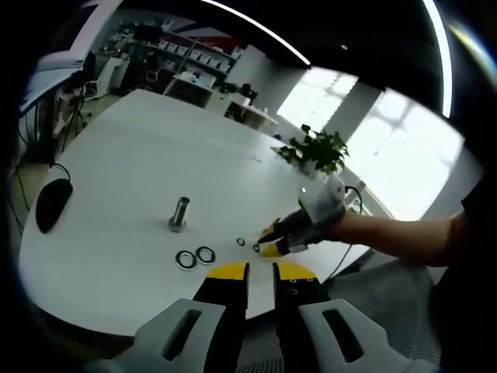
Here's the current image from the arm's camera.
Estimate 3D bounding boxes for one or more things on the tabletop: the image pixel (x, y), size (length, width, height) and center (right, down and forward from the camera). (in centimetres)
silver metal bolt: [177, 222]; [2.9, 1.7, 6.9]; [-11.8, 5.0, 25.9] cm

